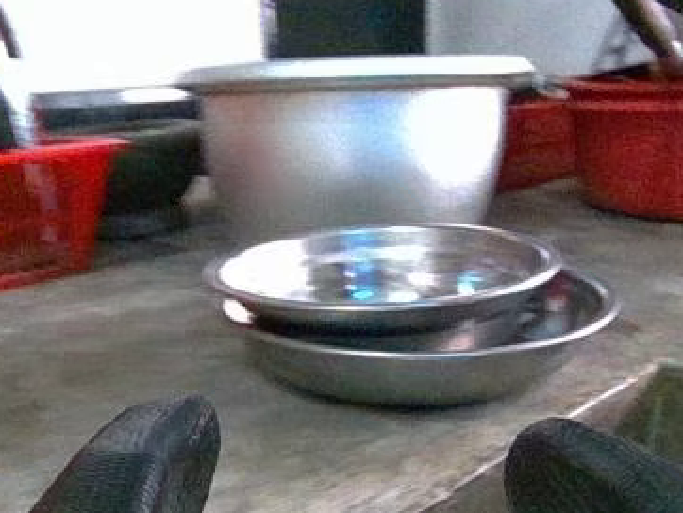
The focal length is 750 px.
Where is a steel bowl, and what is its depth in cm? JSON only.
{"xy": [395, 276], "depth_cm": 37.5}
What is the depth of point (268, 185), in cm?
47.9
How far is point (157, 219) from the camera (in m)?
0.642
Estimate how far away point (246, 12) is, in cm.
81.7
